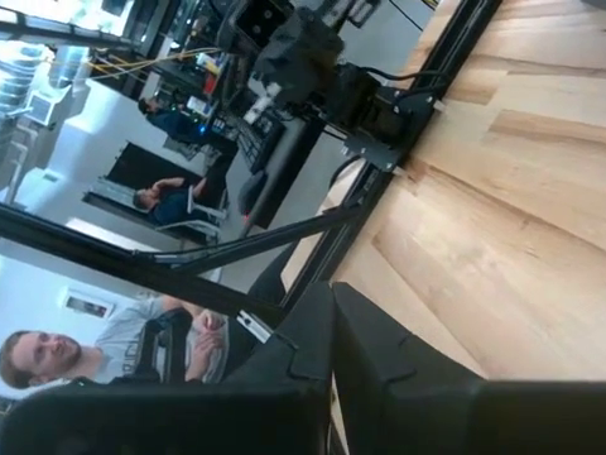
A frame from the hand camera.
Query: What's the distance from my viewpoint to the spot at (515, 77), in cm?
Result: about 48.2 cm
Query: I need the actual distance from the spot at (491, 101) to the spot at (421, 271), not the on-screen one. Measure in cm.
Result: about 22.4 cm
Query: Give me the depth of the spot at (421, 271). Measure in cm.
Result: about 49.0 cm
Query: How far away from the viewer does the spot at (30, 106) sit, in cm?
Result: about 447.3 cm
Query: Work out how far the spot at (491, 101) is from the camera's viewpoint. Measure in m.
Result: about 0.502 m
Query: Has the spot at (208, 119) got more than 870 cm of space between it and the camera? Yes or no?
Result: no
